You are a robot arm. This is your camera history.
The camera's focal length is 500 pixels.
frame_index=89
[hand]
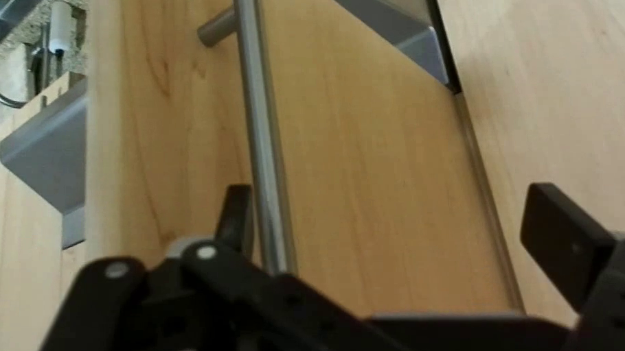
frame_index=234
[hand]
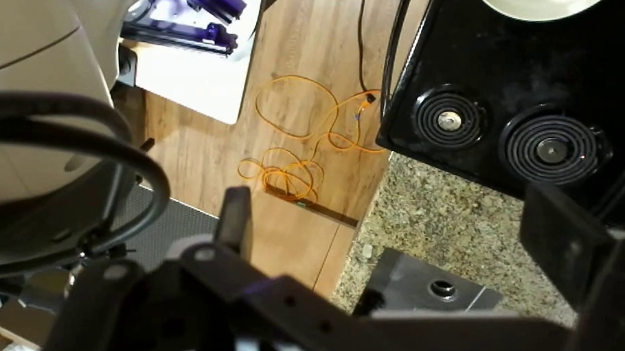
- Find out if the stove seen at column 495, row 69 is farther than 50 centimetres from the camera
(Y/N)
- Y
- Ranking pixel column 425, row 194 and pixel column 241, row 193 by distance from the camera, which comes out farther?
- pixel column 425, row 194
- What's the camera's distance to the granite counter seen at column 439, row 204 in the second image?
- approximately 160.2 centimetres
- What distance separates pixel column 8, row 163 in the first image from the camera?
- approximately 80.9 centimetres
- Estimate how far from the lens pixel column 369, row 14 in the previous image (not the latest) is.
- approximately 59.5 centimetres
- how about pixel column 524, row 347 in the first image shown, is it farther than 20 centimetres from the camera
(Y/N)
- N
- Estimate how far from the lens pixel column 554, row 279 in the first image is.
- approximately 14.6 centimetres
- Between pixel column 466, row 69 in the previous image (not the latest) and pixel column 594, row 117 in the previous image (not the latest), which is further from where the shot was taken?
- pixel column 466, row 69 in the previous image (not the latest)
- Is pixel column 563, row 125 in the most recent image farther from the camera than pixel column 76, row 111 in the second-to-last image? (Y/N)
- Y
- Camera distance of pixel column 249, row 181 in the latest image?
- approximately 331.3 centimetres
